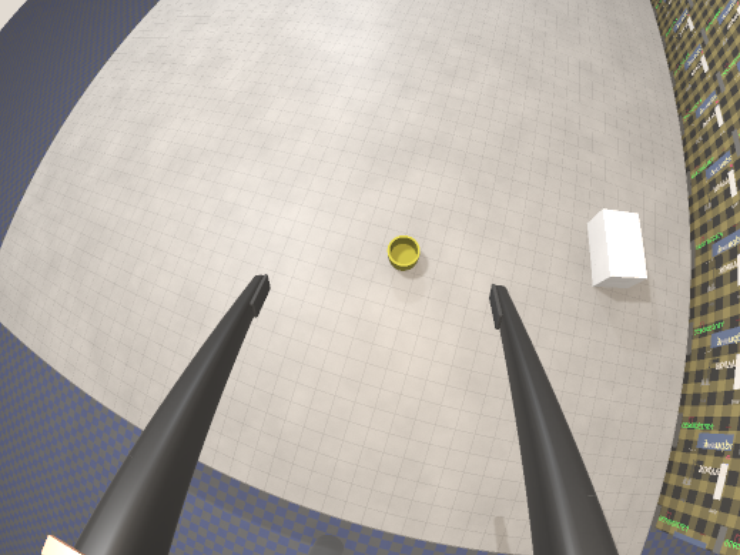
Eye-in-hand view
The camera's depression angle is 74 deg.
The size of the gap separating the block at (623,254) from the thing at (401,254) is 19.1 centimetres.
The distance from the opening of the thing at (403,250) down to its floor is 1.7 centimetres.
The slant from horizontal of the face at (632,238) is 0 deg.
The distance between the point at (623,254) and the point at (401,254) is 23.1 centimetres.
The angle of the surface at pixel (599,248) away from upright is 0 deg.
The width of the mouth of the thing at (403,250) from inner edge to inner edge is 2.7 centimetres.
